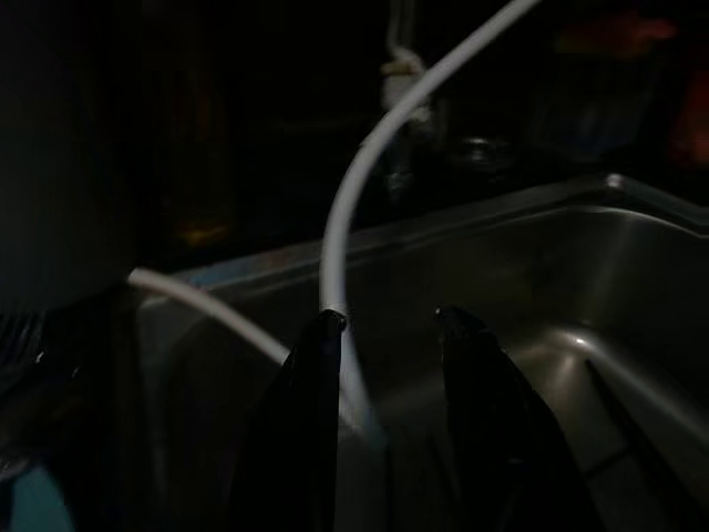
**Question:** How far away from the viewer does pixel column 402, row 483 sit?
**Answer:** 436 mm.

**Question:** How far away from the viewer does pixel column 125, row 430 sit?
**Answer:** 235 mm.

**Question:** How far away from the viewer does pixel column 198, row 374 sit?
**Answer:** 320 mm.

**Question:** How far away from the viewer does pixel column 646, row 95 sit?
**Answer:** 500 mm.

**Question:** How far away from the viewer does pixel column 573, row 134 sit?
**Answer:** 497 mm.

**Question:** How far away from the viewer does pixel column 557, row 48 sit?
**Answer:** 480 mm.

